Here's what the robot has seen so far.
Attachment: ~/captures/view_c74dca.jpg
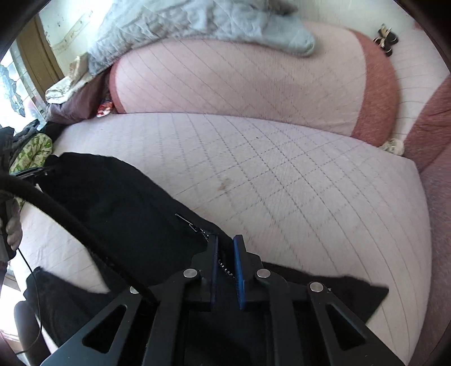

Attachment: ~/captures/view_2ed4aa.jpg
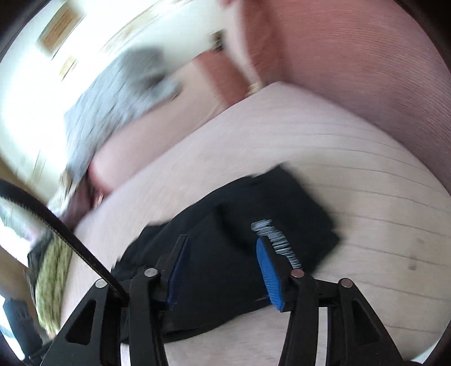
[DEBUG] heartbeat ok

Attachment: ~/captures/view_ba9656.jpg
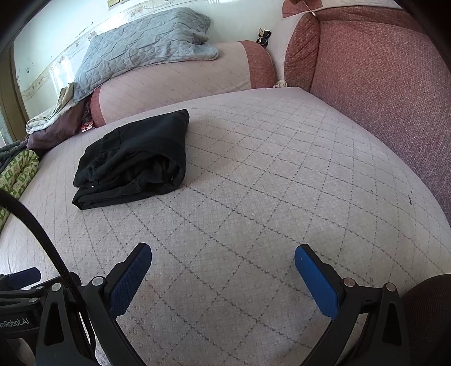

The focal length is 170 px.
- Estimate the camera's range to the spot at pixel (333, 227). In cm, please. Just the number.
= 13.1
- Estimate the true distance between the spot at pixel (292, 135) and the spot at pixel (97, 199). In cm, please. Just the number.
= 31.3
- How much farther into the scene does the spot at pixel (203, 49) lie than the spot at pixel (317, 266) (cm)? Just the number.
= 37.4
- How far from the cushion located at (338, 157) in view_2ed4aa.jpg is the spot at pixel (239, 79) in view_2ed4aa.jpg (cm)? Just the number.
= 46.8
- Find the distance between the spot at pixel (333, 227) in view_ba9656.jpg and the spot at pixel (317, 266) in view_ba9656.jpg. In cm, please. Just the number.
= 7.1
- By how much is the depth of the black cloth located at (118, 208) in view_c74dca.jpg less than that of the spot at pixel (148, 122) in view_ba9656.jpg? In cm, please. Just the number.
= 4.3
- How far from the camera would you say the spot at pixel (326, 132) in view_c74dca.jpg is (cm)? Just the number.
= 27.7
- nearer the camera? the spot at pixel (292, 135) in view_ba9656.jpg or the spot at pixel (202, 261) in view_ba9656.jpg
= spot at pixel (202, 261) in view_ba9656.jpg
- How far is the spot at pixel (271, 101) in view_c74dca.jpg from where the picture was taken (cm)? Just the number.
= 28.3
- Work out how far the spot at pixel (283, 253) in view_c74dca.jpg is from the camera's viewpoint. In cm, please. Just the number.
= 17.9
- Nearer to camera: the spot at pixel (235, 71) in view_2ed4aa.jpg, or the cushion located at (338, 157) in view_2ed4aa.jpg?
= cushion located at (338, 157) in view_2ed4aa.jpg
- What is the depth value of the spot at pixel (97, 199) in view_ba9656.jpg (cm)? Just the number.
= 19.4
